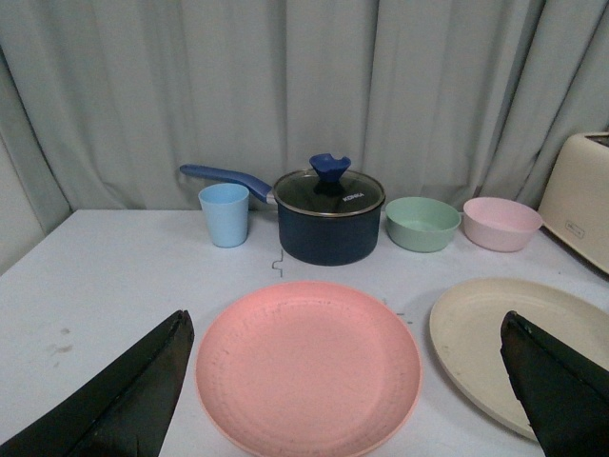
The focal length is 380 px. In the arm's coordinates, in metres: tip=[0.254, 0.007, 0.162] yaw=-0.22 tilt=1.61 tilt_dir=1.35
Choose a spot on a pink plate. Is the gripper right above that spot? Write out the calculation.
Pink plate: pixel (309, 370)
Going straight down, the gripper lands: below the picture
Error right in the picture ~ 0.003 m
Error up in the picture ~ 0.209 m
Picture right, in the arm's axes = (cos(yaw), sin(yaw)) = (cos(-0.22), sin(-0.22)) = (0.976, -0.218)
Picture up, in the arm's axes = (-sin(yaw), cos(yaw)) = (0.218, 0.976)
Move = error right * picture right + error up * picture up = 0.003 * (0.976, -0.218) + 0.209 * (0.218, 0.976) = (0.048, 0.203) m
Target = tip + move = (0.254, 0.007) + (0.048, 0.203) = (0.302, 0.210) m
Distance to move = sqrt(0.048**2 + 0.203**2) = 0.209 m
Lined up (within 0.02 m)? 0.209 >= 0.02, so no
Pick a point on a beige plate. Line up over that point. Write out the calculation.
Beige plate: pixel (466, 319)
Going straight down, the gripper lands: below the picture
Error right in the picture ~ 0.194 m
Error up in the picture ~ 0.277 m
Picture right, in the arm's axes = (cos(yaw), sin(yaw)) = (cos(-0.22), sin(-0.22)) = (0.976, -0.218)
Picture up, in the arm's axes = (-sin(yaw), cos(yaw)) = (0.218, 0.976)
Move = error right * picture right + error up * picture up = 0.194 * (0.976, -0.218) + 0.277 * (0.218, 0.976) = (0.250, 0.228) m
Target = tip + move = (0.254, 0.007) + (0.250, 0.228) = (0.504, 0.235) m
Distance to move = sqrt(0.250**2 + 0.228**2) = 0.338 m
Already lined up (within 0.02 m)? 0.338 >= 0.02, so no
